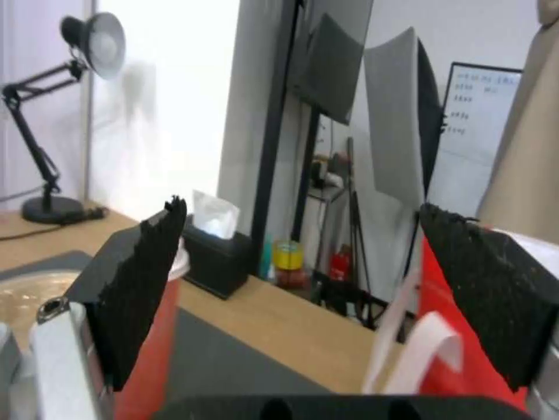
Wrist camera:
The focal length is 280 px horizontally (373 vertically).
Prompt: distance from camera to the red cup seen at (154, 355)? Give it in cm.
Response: 34.3 cm

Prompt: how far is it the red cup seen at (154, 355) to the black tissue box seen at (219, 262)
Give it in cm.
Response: 32.7 cm

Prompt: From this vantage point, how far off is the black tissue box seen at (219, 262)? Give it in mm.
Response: 667 mm

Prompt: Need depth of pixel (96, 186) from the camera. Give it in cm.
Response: 101.6 cm

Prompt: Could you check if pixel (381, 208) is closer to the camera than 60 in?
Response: no

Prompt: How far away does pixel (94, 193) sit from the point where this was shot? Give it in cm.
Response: 102.5 cm

